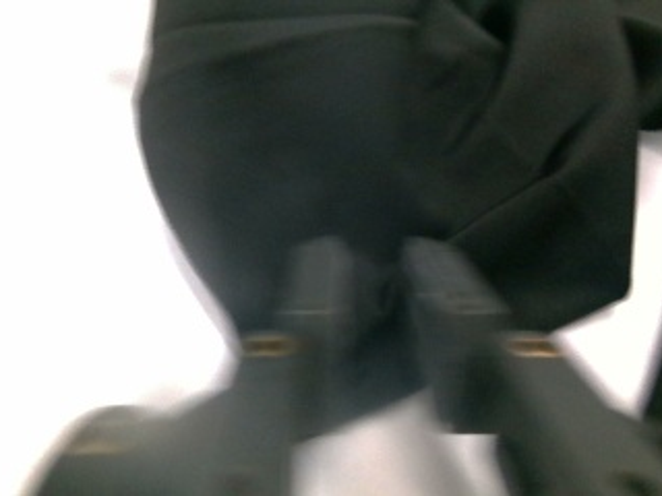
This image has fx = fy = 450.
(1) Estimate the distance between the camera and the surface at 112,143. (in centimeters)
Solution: 14.8 cm.
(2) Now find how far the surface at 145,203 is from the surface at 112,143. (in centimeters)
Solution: 3.1 cm.
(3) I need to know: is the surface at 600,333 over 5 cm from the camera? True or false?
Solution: True.
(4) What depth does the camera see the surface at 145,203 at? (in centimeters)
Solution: 13.3 cm.
